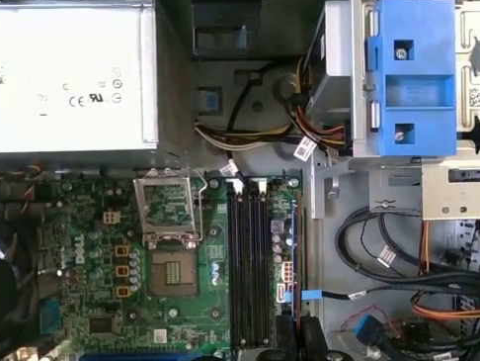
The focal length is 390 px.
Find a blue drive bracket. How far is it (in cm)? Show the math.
Location: (411, 56)
Opposite edges: (374, 76), (454, 76)
Span in the image = 454 - 374 = 80 px
True span ≈ 4.1 cm
Distance = focal length * true span / span in the image = 390 * 4.1 / 80 = 20.0 cm
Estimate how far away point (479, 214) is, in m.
0.21
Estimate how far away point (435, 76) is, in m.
0.20
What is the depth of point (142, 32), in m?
0.21
